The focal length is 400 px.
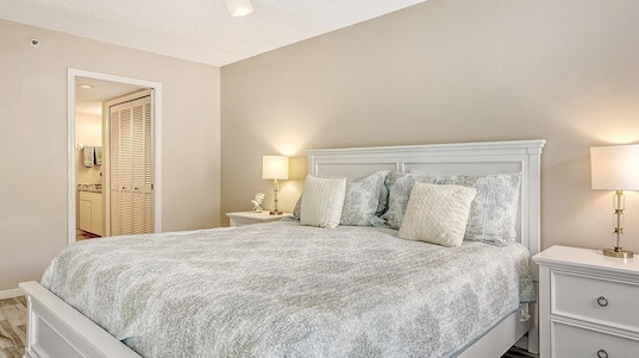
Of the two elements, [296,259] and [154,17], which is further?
[154,17]

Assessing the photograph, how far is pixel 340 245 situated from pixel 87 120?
7488 mm

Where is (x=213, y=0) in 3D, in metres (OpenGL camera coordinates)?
(-0.83, 1.41, -3.22)

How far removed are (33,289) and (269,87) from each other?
296 centimetres

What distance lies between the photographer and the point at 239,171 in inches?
196

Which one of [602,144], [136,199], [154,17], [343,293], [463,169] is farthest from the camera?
[136,199]

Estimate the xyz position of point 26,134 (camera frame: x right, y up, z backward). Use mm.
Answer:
(-2676, 406, -3847)

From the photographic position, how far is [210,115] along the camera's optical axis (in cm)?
515

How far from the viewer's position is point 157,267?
176 centimetres

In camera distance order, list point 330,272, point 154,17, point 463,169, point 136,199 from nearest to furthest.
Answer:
point 330,272 → point 463,169 → point 154,17 → point 136,199

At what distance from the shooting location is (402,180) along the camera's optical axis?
2.91m

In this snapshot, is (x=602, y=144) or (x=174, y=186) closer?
(x=602, y=144)

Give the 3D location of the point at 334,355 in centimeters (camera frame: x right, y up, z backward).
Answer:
(5, -50, -116)

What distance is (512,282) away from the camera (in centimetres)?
214

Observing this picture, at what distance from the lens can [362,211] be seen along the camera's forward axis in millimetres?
2985

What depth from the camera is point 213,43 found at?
14.0 ft

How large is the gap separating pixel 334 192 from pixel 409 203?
0.73 meters

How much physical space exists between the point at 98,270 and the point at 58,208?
2673mm

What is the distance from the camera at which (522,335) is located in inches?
96.4

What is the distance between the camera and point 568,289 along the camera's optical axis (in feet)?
6.65

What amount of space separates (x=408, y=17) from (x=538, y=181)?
5.44 feet

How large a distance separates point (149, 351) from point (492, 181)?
204cm

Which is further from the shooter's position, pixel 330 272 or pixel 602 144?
pixel 602 144
